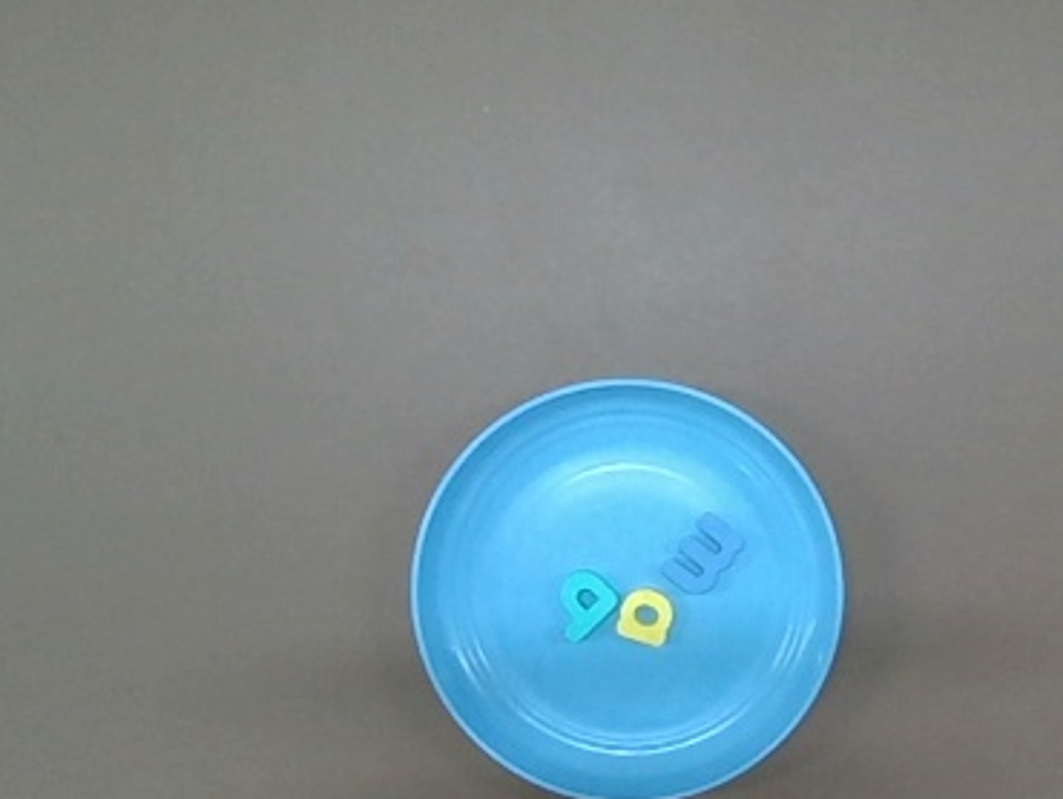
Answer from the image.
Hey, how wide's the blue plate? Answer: about 7.8in
